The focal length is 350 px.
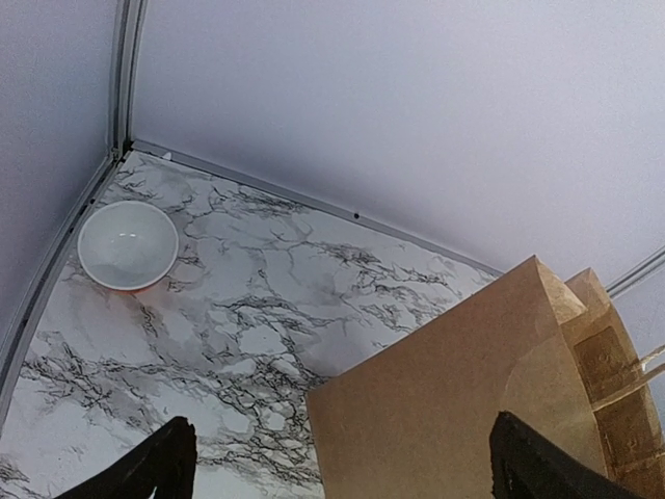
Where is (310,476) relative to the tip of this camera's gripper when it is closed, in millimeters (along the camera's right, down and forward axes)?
(-33, 192, 245)

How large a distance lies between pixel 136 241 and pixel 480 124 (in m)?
0.50

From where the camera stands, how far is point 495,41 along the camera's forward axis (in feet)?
1.21

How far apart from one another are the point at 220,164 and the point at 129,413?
40.8 cm

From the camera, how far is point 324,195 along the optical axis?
604 millimetres

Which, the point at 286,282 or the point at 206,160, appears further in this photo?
the point at 206,160

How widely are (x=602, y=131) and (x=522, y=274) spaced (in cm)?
47.5

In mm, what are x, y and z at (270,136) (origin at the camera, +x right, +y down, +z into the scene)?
(-104, -183, 510)

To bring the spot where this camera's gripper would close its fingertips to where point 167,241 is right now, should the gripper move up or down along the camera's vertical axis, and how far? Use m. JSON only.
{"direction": "up", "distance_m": 0.070}

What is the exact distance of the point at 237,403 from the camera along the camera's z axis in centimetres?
35.2

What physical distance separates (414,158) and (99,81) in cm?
48.5

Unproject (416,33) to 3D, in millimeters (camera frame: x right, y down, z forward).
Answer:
(97, -280, 374)

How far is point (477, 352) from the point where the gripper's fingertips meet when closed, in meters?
0.13

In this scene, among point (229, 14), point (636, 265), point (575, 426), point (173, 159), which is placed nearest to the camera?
point (575, 426)

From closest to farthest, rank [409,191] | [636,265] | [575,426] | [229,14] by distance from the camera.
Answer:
[575,426]
[229,14]
[409,191]
[636,265]

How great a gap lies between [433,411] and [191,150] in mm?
521

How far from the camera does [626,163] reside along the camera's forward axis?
1.579 feet

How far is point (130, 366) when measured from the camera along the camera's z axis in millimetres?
320

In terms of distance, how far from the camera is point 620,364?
203mm

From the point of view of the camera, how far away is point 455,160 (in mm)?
527

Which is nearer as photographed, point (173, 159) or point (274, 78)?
point (274, 78)

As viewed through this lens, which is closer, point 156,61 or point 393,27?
point 393,27

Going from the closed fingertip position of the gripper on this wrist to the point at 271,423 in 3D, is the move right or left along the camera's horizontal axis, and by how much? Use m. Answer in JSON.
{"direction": "left", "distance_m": 0.076}

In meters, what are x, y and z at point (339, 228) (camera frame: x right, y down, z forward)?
(0.001, -0.046, 0.573)

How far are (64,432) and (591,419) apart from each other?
42.8cm

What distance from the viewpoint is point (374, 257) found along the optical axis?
0.57 metres

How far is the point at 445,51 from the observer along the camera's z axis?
15.31 inches
